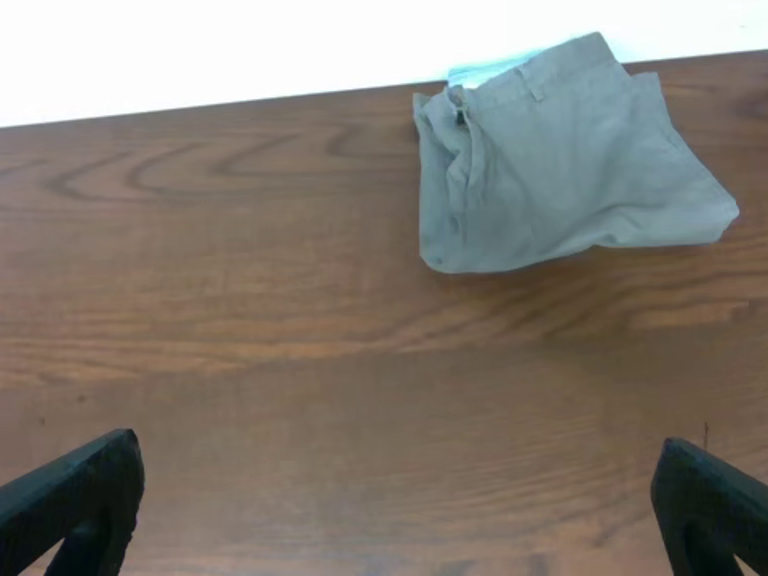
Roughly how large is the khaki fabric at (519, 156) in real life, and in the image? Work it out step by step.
Real size ≈ 27.4 cm
Endpoints: (421, 170), (679, 134)
Apparent size = √((679 − 421)² + (170 − 134)²) = 260 px
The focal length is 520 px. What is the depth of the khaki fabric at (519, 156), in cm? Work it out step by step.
Depth = focal length × real size ÷ apparent size = 520 × 27.4 ÷ 260 = 54.8 cm
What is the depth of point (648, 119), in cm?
55.8
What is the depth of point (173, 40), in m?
0.57
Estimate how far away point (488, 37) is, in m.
0.60
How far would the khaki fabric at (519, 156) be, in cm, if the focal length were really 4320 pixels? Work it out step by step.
Depth = focal length × real size ÷ apparent size = 4320 × 27.4 ÷ 260 = 455.3 cm
